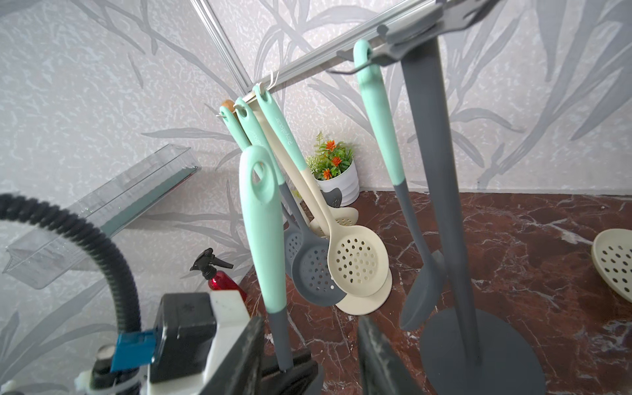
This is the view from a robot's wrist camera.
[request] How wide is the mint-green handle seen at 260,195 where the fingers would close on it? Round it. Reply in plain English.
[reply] Best guess: 2 centimeters.
